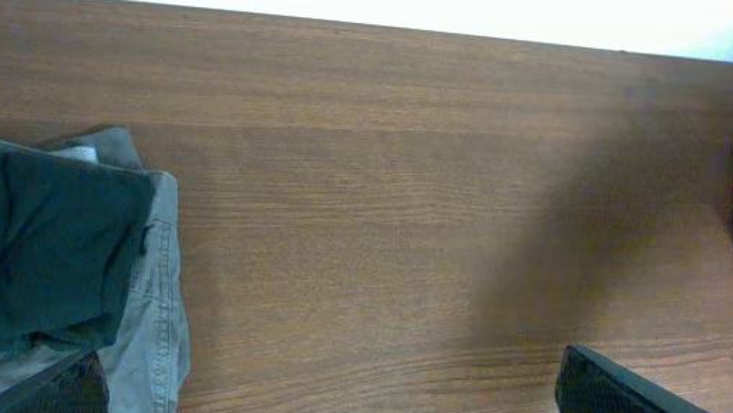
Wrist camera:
Camera-to-pixel column 220, row 304 range?
Estimated at 38.3 cm.

is the camera less than 20 cm away from pixel column 63, row 149
no

How far is pixel column 121, row 46 away from pixel column 700, row 333?
I'd say 68.8 cm.

